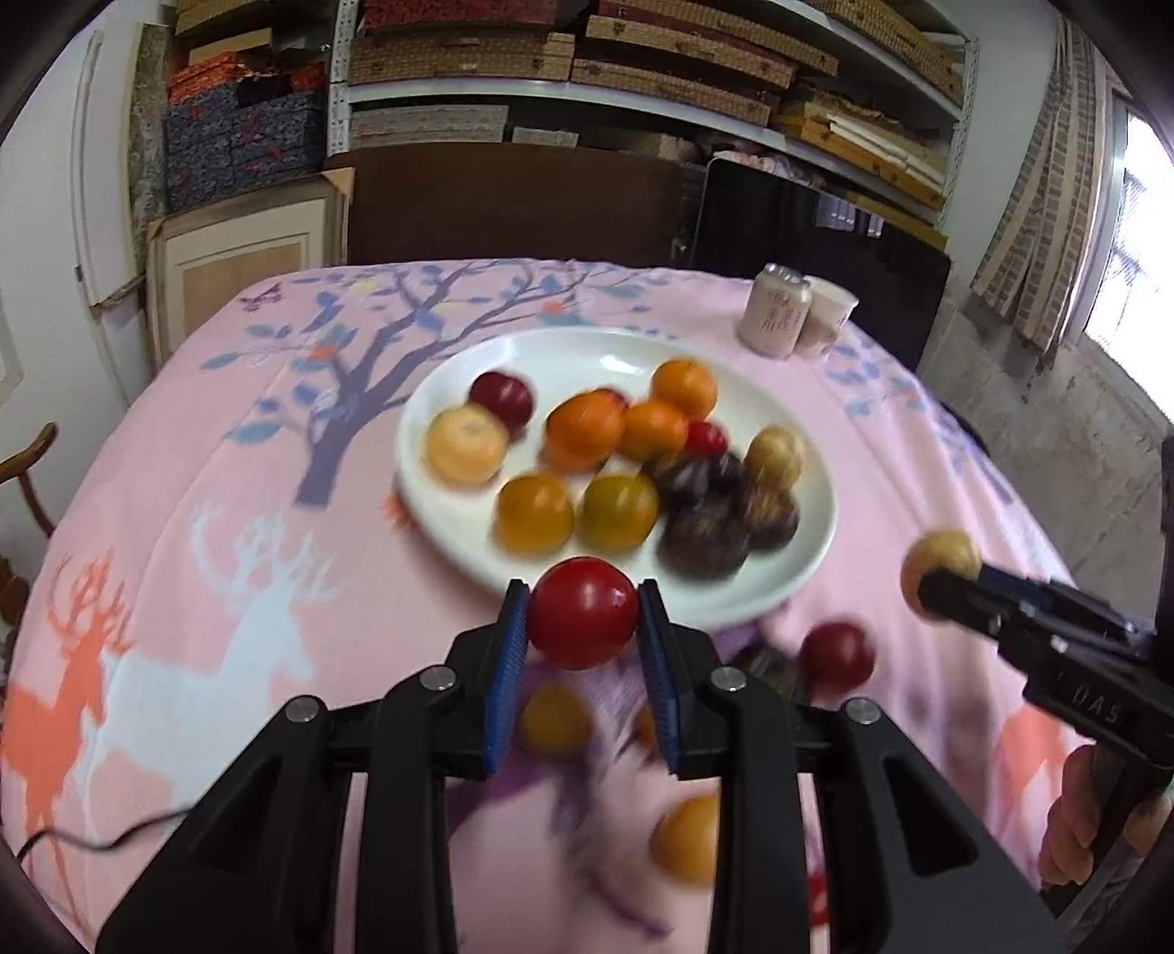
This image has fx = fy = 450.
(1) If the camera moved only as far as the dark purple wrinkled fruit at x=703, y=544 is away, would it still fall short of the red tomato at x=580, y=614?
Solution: no
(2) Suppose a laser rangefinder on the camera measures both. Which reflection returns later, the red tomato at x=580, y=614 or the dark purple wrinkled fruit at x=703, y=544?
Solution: the dark purple wrinkled fruit
